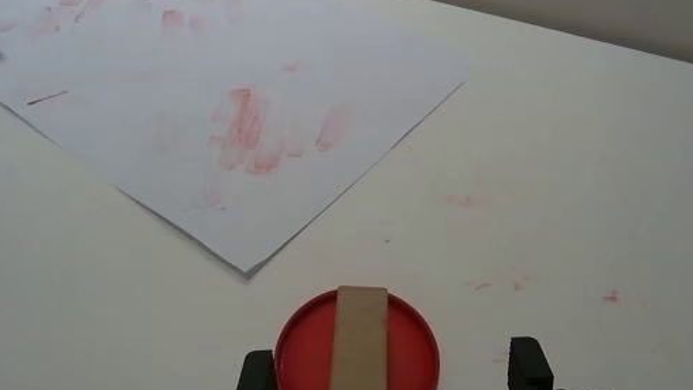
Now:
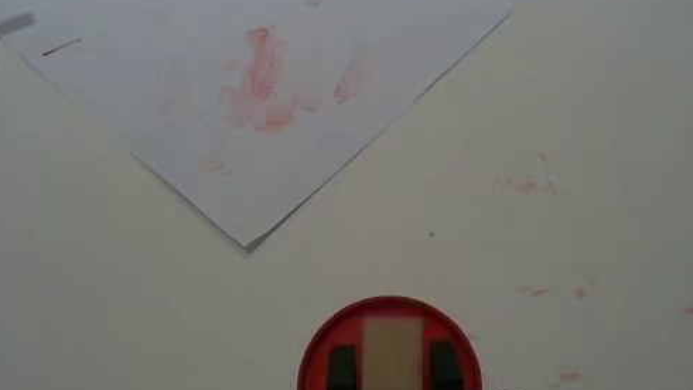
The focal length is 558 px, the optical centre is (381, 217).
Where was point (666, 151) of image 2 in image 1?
[574, 176]
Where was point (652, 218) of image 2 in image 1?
[568, 227]
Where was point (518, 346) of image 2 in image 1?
[465, 331]
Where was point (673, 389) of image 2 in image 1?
[597, 360]
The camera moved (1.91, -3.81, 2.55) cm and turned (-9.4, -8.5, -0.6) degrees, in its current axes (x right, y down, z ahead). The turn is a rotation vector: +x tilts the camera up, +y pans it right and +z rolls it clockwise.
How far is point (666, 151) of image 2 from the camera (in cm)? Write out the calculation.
Match in image 1: (574, 176)
Lens distortion: small
With the camera's turn undone = (574, 176) rotated by (9.4, 8.5, 0.6) degrees = (680, 78)
Shift in y = 78 - 151 = -73 px
Pixels from centre = 78 - 217 = -139 px
Depth = (focal length * move down - pixels from centre * move ahead) / shift = (558 * (-3.81) - (-139) * 2.55) / (-73) = (-2125.98 - (-354.45)) / (-73) = -1771.53 / (-73) = 24.3 cm
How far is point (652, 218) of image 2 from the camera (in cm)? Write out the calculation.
Match in image 1: (568, 227)
Lens distortion: small
With the camera's turn undone = (568, 227) rotated by (9.4, 8.5, 0.6) degrees = (669, 135)
Shift in y = 135 - 218 = -83 px
Pixels from centre = 135 - 217 = -82 px
Depth = (focal length * move down - pixels from centre * move ahead) / shift = (558 * (-3.81) - (-82) * 2.55) / (-83) = (-2125.98 - (-209.1)) / (-83) = -1916.88 / (-83) = 23.1 cm
